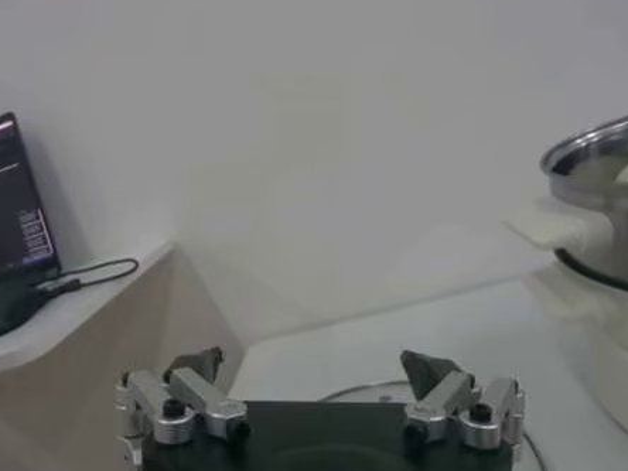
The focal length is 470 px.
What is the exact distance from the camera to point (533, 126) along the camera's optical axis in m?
0.641

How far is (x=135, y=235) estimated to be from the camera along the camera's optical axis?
2.417 feet

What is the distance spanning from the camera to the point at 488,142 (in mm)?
652

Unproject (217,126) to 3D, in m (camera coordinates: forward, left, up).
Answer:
(0.682, 0.143, 0.160)

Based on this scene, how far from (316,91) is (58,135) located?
407mm

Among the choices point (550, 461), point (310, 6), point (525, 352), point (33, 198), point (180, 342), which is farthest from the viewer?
point (180, 342)

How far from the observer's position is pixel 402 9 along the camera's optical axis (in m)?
0.621

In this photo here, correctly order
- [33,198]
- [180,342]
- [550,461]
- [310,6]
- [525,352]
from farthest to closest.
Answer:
[180,342] > [33,198] > [310,6] > [525,352] > [550,461]

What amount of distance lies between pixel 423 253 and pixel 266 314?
0.866 ft

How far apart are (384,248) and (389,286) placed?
0.061m

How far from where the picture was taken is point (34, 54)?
2.239 ft

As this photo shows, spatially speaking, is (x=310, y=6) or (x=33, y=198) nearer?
(x=310, y=6)

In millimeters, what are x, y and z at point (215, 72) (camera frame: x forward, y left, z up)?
(663, 141, 232)

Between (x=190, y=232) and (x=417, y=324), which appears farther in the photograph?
(x=190, y=232)

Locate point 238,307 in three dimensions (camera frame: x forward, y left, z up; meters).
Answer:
(0.750, 0.123, -0.117)

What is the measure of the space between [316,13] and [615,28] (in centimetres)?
38.3

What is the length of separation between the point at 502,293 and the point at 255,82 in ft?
1.502

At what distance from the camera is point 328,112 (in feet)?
2.171

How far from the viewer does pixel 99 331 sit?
78.8 centimetres

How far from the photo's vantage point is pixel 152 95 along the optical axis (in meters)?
0.680

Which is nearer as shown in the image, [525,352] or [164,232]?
[525,352]

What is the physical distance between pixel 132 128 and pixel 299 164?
10.24 inches

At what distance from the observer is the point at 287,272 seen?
726mm
